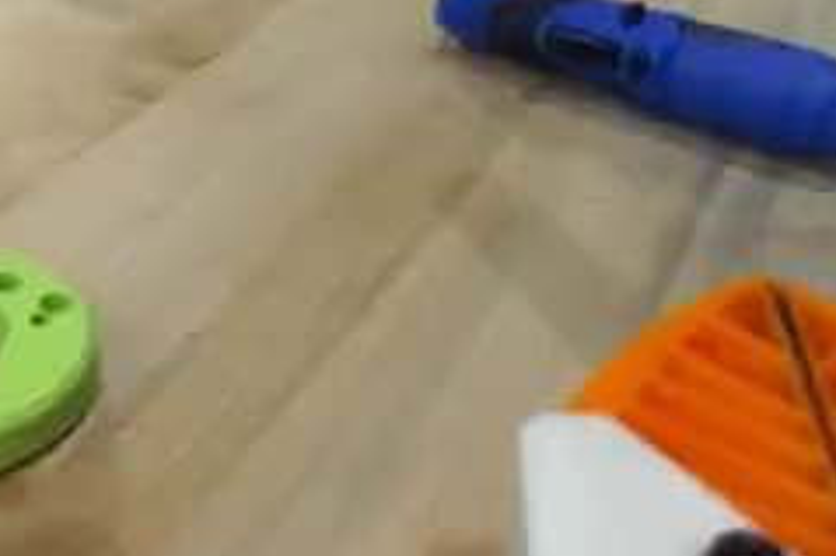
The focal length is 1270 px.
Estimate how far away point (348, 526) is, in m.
0.37
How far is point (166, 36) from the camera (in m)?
0.58
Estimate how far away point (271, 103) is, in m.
0.54
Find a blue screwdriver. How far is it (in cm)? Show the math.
Pixel: (655, 61)
Edge pixels: (668, 120), (695, 18)
Span in pixels = sqrt((695 - 668)**2 + (120 - 18)**2) = 106 px
Actual span ~ 4.5 cm
Distance = focal length * actual span / span in pixels = 1270 * 4.5 / 106 = 53.9 cm
